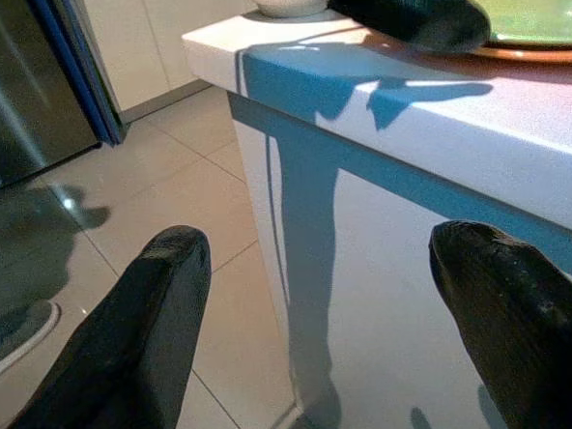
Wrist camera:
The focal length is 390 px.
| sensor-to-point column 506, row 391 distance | 7.3 centimetres |
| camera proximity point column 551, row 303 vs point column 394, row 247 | Point column 551, row 303 |
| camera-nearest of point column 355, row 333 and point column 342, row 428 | Point column 355, row 333 |
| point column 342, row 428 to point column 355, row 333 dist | 32.9 centimetres |
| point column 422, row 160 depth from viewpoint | 20.9 centimetres |
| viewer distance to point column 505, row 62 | 21.2 centimetres |
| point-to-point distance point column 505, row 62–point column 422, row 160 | 7.3 centimetres |
